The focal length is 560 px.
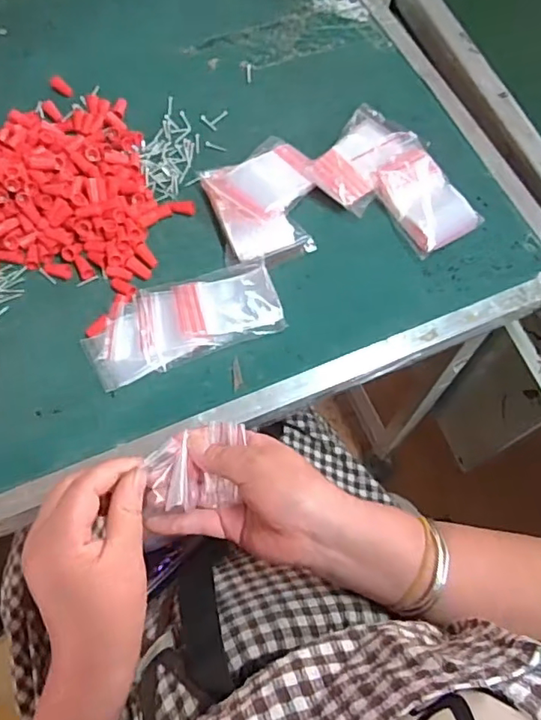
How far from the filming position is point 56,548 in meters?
0.307

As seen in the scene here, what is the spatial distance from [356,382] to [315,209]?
0.540 feet

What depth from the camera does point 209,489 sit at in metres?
0.382

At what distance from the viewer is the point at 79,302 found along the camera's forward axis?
0.482m

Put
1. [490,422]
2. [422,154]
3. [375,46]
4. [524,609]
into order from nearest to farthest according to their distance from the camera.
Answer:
[524,609] < [422,154] < [375,46] < [490,422]

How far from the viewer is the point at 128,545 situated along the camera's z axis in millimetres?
324

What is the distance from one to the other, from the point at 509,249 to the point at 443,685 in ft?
1.260

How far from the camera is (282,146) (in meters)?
0.521

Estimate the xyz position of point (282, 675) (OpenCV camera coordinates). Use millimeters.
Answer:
(6, 147, 261)

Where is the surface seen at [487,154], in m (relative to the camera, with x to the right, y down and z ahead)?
(0.207, -0.196, 0.534)

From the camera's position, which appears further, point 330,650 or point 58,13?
point 58,13

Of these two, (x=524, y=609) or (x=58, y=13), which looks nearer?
(x=524, y=609)

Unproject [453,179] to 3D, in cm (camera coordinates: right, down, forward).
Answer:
(17.6, -17.4, 53.7)

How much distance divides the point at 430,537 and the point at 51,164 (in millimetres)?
442

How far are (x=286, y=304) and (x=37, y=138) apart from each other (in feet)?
0.964

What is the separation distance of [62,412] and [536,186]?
18.54 inches

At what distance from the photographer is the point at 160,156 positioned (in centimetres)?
53.6

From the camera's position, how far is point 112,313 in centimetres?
46.6

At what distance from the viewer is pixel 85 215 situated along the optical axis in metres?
0.490

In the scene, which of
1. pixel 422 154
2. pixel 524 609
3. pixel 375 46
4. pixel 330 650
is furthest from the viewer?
pixel 375 46

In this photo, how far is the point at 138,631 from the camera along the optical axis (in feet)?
1.039

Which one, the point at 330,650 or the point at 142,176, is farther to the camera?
the point at 142,176

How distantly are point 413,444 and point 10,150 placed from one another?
0.806 metres
